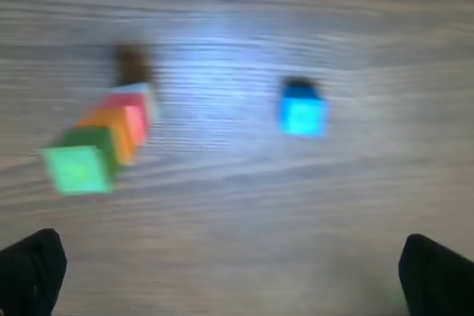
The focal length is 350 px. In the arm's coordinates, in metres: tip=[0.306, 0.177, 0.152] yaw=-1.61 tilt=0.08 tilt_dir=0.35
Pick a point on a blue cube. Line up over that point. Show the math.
Blue cube: at (301, 112)
Spot straight below the gripper: (242, 91)
Gap right in the image ≈ 0.040 m
Gap up in the image ≈ -0.006 m
Image right, in the arm's axes = (cos(yaw), sin(yaw)) = (cos(-1.61), sin(-1.61)) = (-0.039, -0.999)
Image up, in the arm's axes = (-sin(yaw), cos(yaw)) = (0.999, -0.039)
Move = gap right × image right + gap up × image up = 0.040 × (-0.039, -0.999) + (-0.006) × (0.999, -0.039) = (-0.008, -0.040) m
Target = tip + move = (0.306, 0.177) + (-0.008, -0.040) = (0.298, 0.137) m
Distance to move = √((-0.008)² + (-0.040)²) = 0.041 m
Lined up to begin with (within 0.02 m)? 0.041 ≥ 0.02, so no
